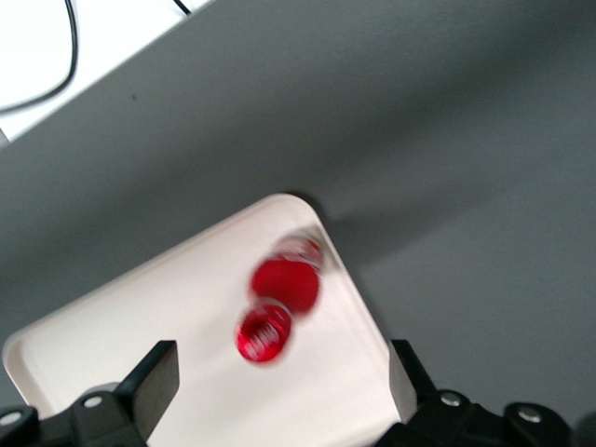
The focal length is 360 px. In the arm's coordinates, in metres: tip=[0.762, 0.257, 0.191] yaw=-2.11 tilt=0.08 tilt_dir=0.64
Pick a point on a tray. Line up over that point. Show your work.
Tray: pixel (323, 396)
Going straight down, the gripper lands at: (289, 317)
Error right in the picture ≈ 0.014 m
Error up in the picture ≈ -0.142 m
Picture right, in the arm's axes = (cos(yaw), sin(yaw)) = (cos(-2.11), sin(-2.11)) = (-0.513, -0.858)
Picture up, in the arm's axes = (-sin(yaw), cos(yaw)) = (0.858, -0.513)
Move = error right × picture right + error up × picture up = 0.014 × (-0.513, -0.858) + (-0.142) × (0.858, -0.513) = (-0.129, 0.061) m
Goal = tip + move = (0.762, 0.257) + (-0.129, 0.061) = (0.633, 0.318) m
Length of the move = √((-0.129)² + 0.061²) = 0.143 m
Lined up already (within 0.02 m)? 0.143 ≥ 0.02, so no
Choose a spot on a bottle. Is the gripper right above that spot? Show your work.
Bottle: pixel (284, 288)
Going straight down, the gripper lands at: (289, 317)
Error right in the picture ≈ -0.007 m
Error up in the picture ≈ 0.006 m
Picture right, in the arm's axes = (cos(yaw), sin(yaw)) = (cos(-2.11), sin(-2.11)) = (-0.513, -0.858)
Picture up, in the arm's axes = (-sin(yaw), cos(yaw)) = (0.858, -0.513)
Move = error right × picture right + error up × picture up = -0.007 × (-0.513, -0.858) + 0.006 × (0.858, -0.513) = (0.009, 0.003) m
Goal = tip + move = (0.762, 0.257) + (0.009, 0.003) = (0.771, 0.260) m
Length of the move = √(0.009² + 0.003²) = 0.009 m
Lined up (within 0.02 m)? 0.009 < 0.02, so yes
